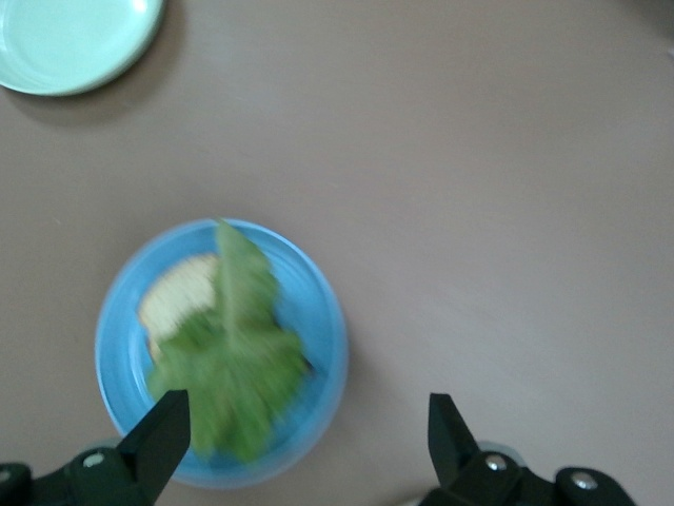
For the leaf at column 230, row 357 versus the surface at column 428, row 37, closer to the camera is the leaf at column 230, row 357.
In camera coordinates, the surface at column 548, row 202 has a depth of 33.5 centimetres.
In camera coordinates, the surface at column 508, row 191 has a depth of 33.9 centimetres.
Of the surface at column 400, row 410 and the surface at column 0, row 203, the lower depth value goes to the surface at column 400, row 410.
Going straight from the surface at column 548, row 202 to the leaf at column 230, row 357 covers 28.2 centimetres.
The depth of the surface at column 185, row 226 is 35.7 centimetres.
